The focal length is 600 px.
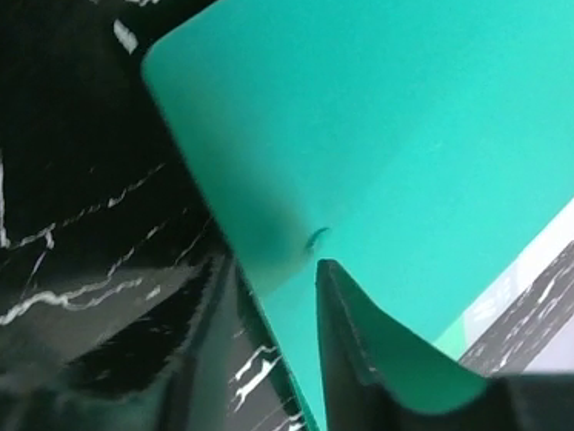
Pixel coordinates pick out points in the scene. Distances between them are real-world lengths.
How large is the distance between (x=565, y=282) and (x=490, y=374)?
96 millimetres

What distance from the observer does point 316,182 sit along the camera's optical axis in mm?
151

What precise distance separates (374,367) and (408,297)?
154 millimetres

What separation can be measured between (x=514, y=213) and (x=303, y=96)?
0.168 metres

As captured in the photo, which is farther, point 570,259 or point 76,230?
point 570,259

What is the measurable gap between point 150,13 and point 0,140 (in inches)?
1.25

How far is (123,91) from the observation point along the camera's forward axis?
105 mm

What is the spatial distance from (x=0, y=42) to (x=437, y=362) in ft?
0.251

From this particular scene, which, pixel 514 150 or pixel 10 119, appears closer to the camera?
pixel 10 119

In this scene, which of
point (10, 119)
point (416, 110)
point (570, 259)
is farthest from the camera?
point (570, 259)

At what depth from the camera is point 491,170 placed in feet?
0.734

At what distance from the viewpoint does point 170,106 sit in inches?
4.36

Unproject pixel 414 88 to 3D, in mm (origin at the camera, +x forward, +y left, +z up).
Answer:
(158, -34, 34)

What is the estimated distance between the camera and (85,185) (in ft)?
0.365

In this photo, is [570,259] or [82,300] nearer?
[82,300]

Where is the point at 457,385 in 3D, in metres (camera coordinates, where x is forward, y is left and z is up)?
(0.073, -0.020, -0.020)

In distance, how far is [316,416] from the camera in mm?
244

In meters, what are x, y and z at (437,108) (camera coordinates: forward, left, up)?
(0.171, -0.043, 0.031)

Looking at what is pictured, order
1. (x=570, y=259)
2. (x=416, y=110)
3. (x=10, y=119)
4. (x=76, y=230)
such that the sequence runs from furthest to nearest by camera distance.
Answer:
(x=570, y=259) > (x=416, y=110) > (x=76, y=230) > (x=10, y=119)

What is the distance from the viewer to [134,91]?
106 millimetres

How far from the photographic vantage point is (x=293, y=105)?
130 mm

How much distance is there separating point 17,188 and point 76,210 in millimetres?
13

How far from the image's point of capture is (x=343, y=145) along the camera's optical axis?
0.150m
